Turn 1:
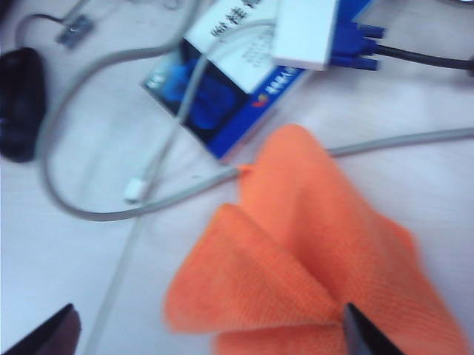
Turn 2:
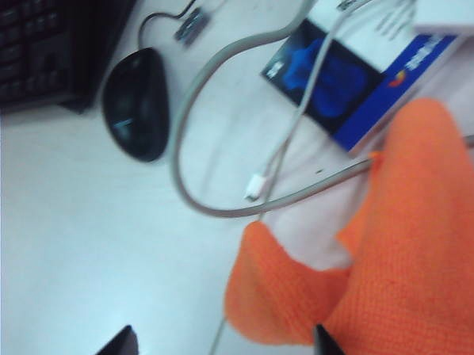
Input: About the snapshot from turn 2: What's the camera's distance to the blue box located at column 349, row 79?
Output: 25.0 cm.
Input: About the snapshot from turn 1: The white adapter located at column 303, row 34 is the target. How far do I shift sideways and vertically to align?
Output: 4.9 cm to the right and 4.2 cm up.
